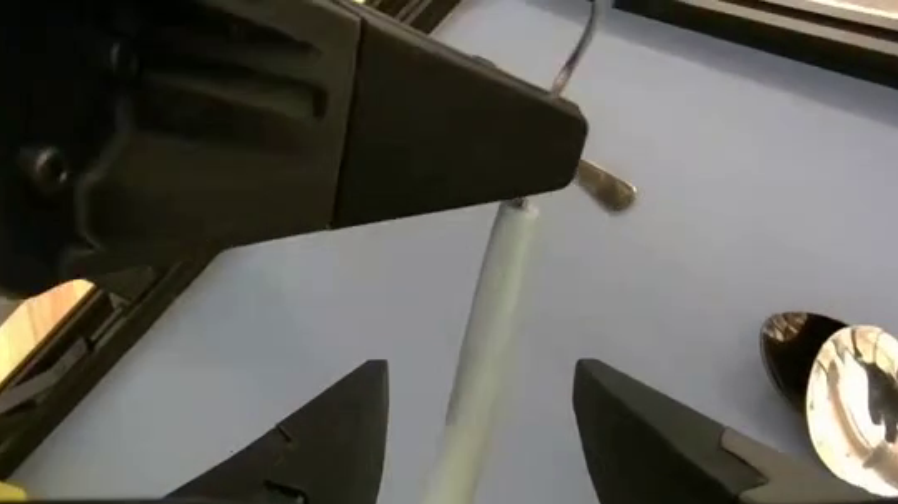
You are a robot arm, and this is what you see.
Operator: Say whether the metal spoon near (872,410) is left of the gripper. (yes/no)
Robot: No
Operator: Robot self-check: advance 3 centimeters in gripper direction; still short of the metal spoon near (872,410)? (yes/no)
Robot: Yes
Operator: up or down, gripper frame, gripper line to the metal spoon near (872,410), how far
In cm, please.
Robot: Estimate: 5.0 centimeters down.
